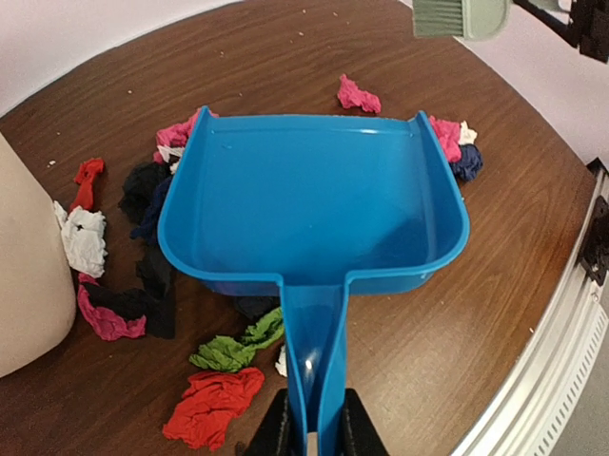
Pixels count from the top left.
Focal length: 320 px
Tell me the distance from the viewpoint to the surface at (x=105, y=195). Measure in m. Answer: About 0.292 meters
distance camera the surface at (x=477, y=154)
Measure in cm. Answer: About 38.4 centimeters
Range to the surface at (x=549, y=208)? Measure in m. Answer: About 0.394 meters
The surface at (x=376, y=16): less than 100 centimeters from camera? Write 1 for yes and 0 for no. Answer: 1
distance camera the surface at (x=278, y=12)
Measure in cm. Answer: About 47.0 centimeters
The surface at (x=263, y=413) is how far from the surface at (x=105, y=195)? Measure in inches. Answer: About 10.6 inches
